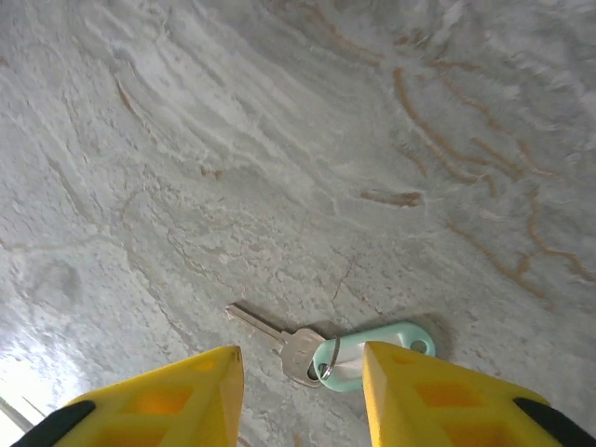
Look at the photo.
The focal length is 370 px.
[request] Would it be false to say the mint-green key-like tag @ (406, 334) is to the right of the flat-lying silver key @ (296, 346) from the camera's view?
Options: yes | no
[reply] no
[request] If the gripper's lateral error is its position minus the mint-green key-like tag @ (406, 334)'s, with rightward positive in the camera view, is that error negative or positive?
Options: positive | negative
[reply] negative
